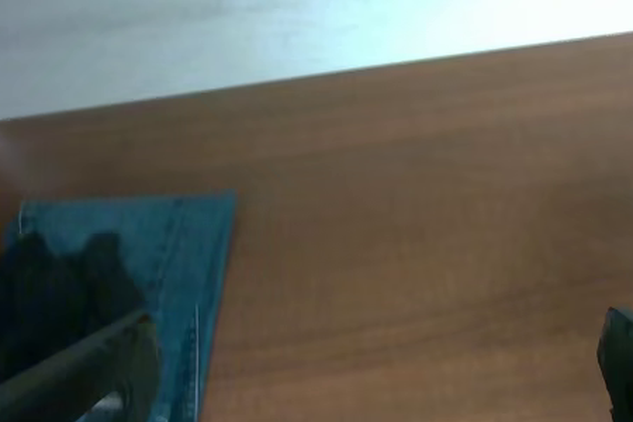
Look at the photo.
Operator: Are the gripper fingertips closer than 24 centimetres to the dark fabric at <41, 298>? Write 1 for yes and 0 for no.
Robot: 0
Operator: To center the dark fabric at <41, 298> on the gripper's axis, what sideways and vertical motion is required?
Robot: 29.5 centimetres left / 19.8 centimetres down
